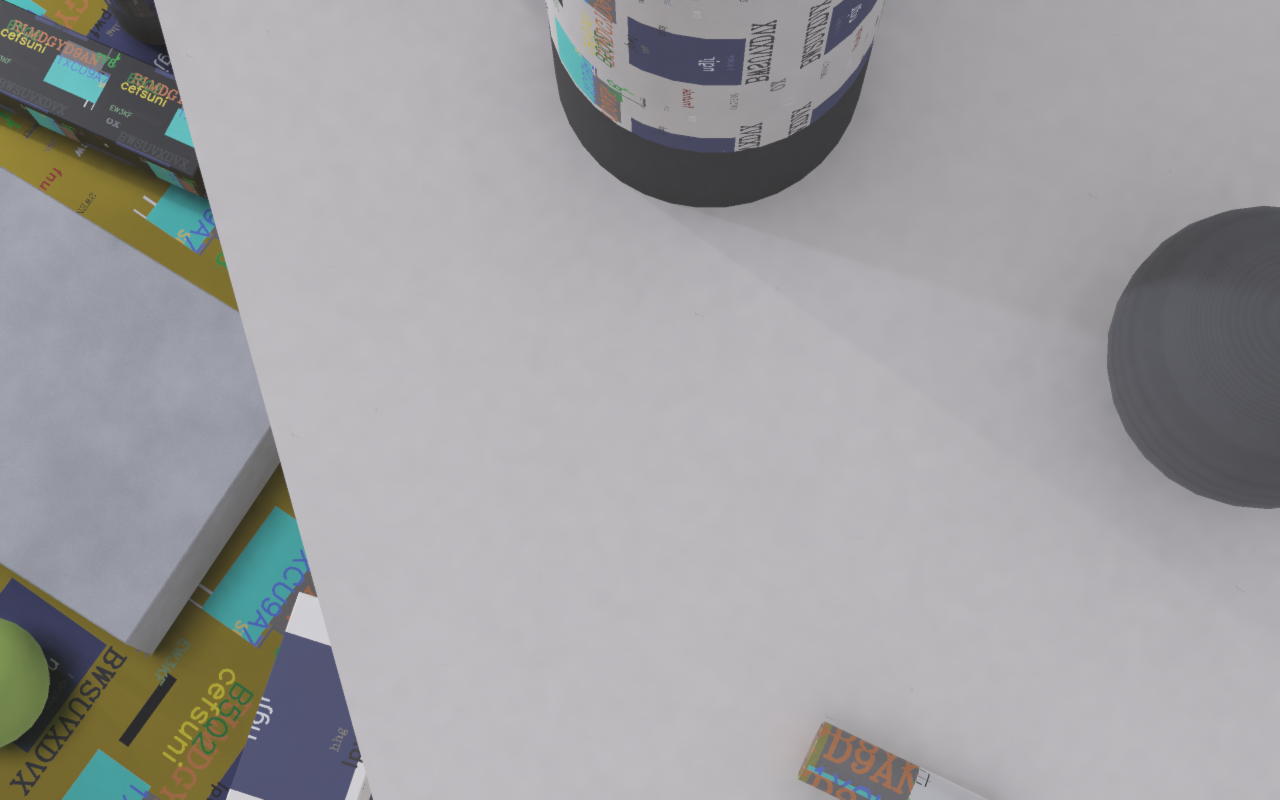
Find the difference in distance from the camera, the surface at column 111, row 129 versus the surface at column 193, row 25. roughly 615 millimeters
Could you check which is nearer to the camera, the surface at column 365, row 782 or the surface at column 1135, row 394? the surface at column 1135, row 394
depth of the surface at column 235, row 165 roughly 507 millimeters
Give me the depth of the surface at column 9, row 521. roughly 1064 millimeters
